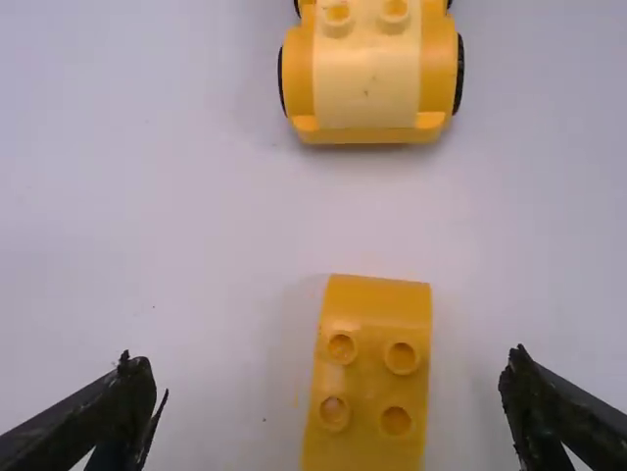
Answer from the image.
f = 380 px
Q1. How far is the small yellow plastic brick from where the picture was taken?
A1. 0.102 m

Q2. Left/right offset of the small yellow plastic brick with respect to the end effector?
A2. 0.012 m to the right

